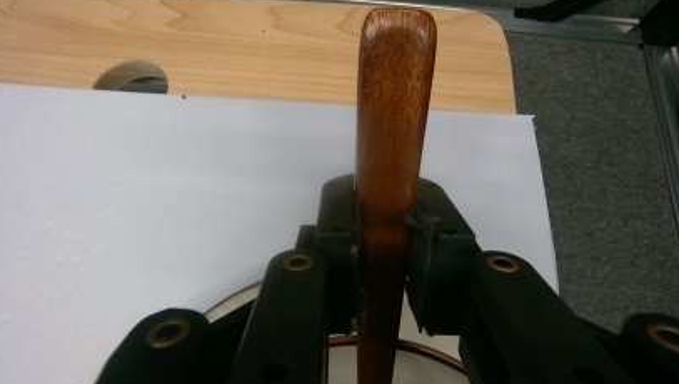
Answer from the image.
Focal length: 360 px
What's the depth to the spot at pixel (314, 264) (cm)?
7.0 cm.
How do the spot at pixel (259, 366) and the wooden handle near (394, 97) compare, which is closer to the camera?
The spot at pixel (259, 366).
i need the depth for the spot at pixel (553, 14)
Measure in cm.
102.4 cm.
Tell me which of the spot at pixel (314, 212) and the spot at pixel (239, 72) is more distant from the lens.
The spot at pixel (239, 72).
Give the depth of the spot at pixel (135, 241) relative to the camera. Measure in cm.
18.2 cm.
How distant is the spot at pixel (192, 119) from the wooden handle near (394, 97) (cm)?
16.7 cm.
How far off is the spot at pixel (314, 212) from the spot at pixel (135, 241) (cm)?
9.0 cm.
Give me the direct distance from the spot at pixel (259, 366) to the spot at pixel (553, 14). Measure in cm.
127.5 cm.
